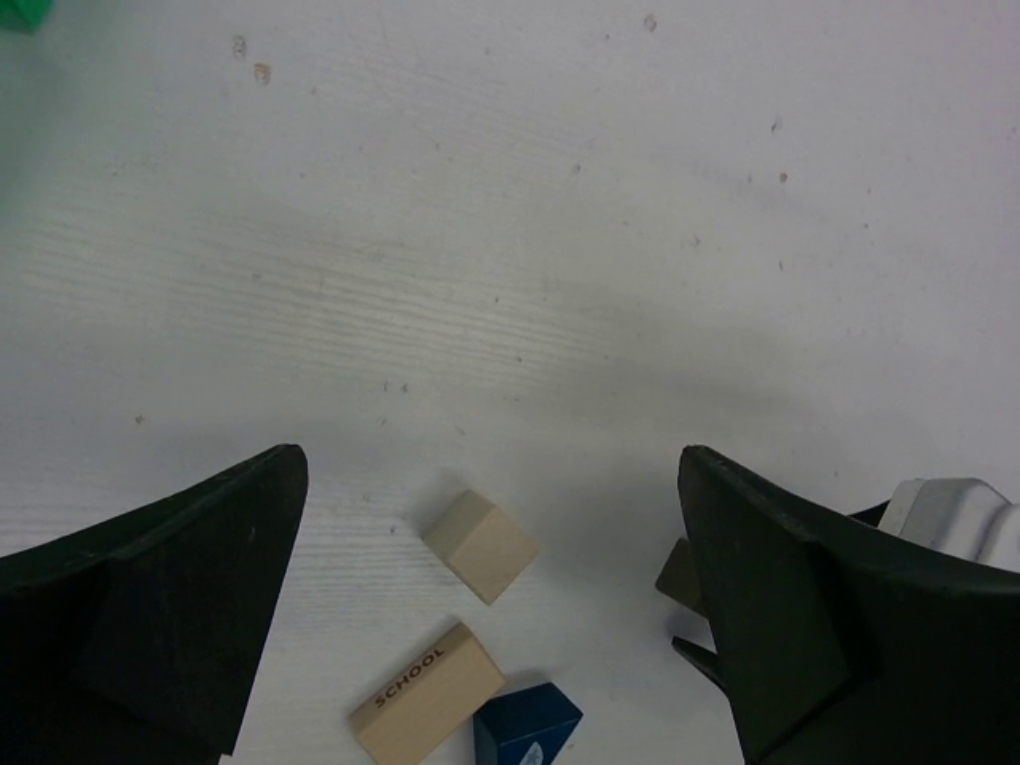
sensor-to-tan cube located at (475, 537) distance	241mm.
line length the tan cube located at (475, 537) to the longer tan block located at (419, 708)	76mm.
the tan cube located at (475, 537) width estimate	38mm.
